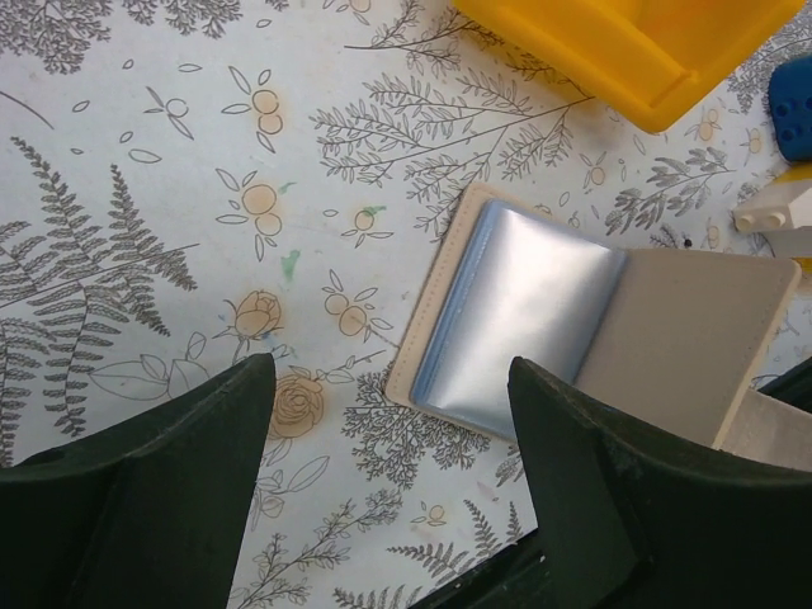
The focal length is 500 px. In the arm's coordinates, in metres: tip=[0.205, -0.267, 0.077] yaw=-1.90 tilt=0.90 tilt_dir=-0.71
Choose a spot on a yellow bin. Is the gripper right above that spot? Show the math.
Yellow bin: at (650, 56)
Where the gripper would land: (326, 344)
Gap right in the picture ≈ 0.123 m
Gap up in the picture ≈ 0.121 m
Picture right, in the arm's axes = (cos(yaw), sin(yaw)) = (cos(-1.90), sin(-1.90)) = (-0.323, -0.946)
Picture up, in the arm's axes = (-sin(yaw), cos(yaw)) = (0.946, -0.323)
Move = gap right · picture right + gap up · picture up = 0.123 · (-0.323, -0.946) + 0.121 · (0.946, -0.323) = (0.075, -0.155) m
Target = tip + move = (0.205, -0.267) + (0.075, -0.155) = (0.280, -0.422) m
Distance to move = √(0.075² + (-0.155)²) = 0.172 m
Lined up (within 0.02 m)? 0.172 ≥ 0.02, so no
